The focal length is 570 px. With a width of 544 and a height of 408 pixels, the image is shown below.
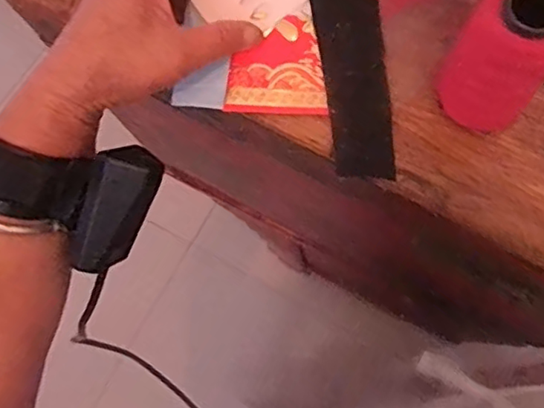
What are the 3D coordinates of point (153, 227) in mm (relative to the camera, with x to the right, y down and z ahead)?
(-247, 37, 1337)

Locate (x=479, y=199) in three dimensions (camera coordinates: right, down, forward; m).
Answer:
(0.120, -0.003, 0.317)

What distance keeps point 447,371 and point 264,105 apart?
192mm

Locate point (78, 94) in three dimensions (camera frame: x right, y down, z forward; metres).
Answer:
(-0.100, -0.061, 0.315)

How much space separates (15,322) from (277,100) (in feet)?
0.607

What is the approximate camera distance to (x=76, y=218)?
0.347 m

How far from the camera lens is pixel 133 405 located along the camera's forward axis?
1330 millimetres

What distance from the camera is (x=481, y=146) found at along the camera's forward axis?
322 millimetres

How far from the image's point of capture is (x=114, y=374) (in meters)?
1.338

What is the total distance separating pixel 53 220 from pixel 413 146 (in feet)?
0.672

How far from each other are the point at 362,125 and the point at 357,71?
3.3cm

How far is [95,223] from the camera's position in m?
0.343

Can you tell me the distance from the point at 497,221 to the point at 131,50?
0.728 feet

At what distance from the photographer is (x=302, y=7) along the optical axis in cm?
34.0

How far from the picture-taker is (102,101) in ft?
1.066

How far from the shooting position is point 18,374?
36.2 cm

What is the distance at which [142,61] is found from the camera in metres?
0.313
